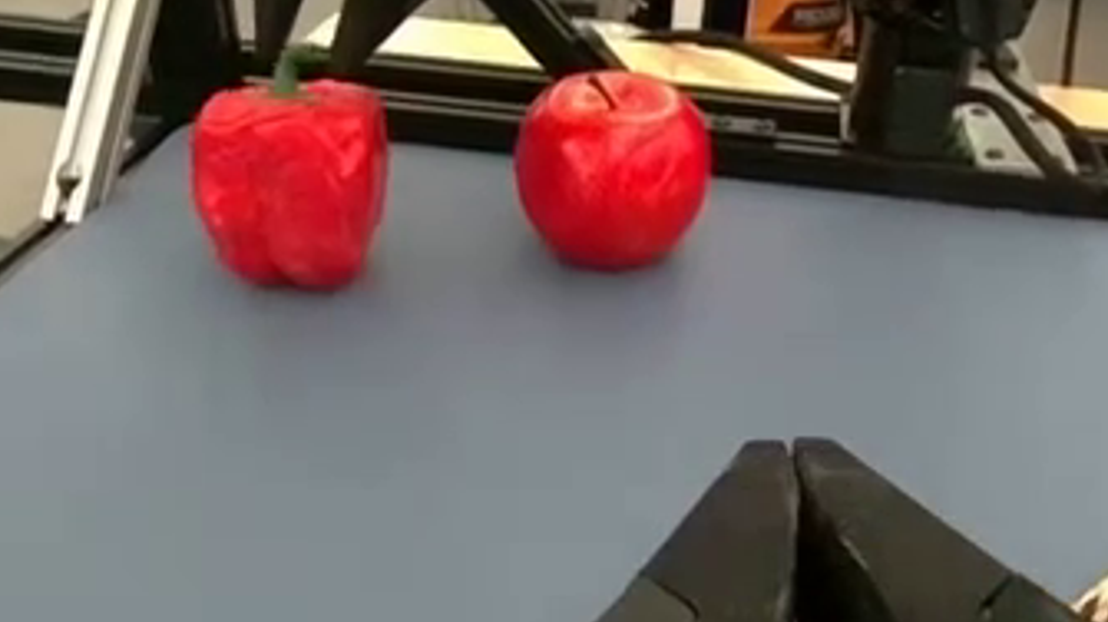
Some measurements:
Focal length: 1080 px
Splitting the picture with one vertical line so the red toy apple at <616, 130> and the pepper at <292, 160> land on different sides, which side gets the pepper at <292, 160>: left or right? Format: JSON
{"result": "left"}
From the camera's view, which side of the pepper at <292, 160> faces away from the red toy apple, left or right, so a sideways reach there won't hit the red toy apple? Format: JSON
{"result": "left"}
